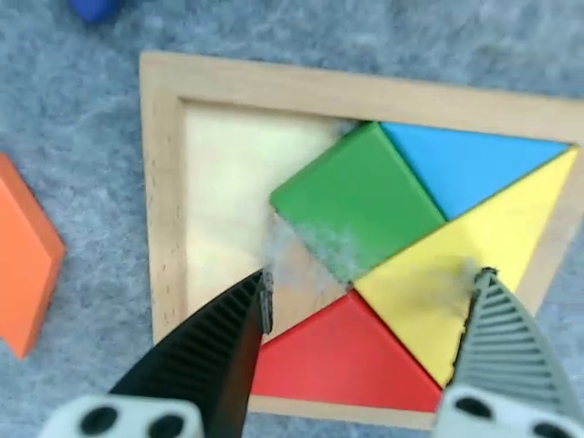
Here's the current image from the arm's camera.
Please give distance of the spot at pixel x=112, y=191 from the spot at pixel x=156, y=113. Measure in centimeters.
3.2 centimeters

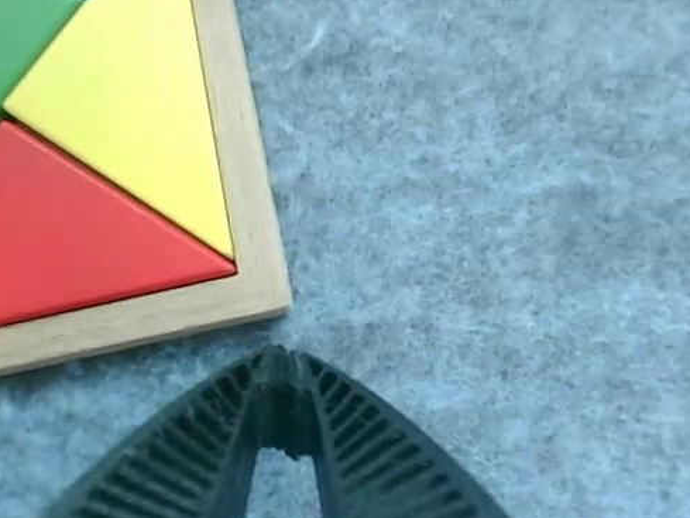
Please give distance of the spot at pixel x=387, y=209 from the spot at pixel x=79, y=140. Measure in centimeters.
7.2 centimeters

